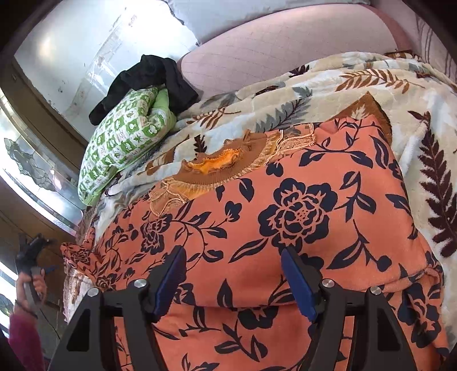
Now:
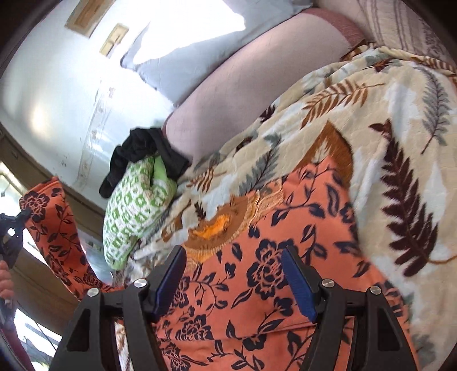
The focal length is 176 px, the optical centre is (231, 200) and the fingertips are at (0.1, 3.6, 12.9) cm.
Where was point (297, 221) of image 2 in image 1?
[335, 165]
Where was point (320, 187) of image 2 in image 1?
[364, 138]
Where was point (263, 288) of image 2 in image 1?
[283, 240]
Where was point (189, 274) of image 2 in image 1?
[172, 212]
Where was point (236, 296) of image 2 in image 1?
[238, 246]
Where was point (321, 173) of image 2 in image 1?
[365, 127]
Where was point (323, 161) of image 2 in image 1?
[366, 118]
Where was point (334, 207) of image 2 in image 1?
[383, 160]
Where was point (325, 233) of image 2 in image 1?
[372, 184]
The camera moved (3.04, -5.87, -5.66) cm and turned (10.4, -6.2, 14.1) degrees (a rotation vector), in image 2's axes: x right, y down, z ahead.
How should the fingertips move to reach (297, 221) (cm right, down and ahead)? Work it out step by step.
Same point in image 1: (335, 165)
Lens distortion: too large to triangulate
Depth by eye ≈ 20.0 cm
Right of the camera ≈ 7.9 cm
Down from the camera ≈ 2.5 cm
Offset = (right, down, depth) - fingertips = (7.9, 2.5, 20.0) - (0.1, 3.6, 12.9) = (7.8, -1.1, 7.1) cm
Between the fingers? no
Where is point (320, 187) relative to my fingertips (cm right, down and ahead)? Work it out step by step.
Same point in image 1: (364, 138)
Lens distortion: too large to triangulate
Depth by eye ≈ 19.0 cm
Right of the camera ≈ 10.5 cm
Down from the camera ≈ -1.5 cm
Offset = (right, down, depth) - fingertips = (10.5, -1.5, 19.0) - (0.1, 3.6, 12.9) = (10.4, -5.1, 6.1) cm
Between the fingers? no
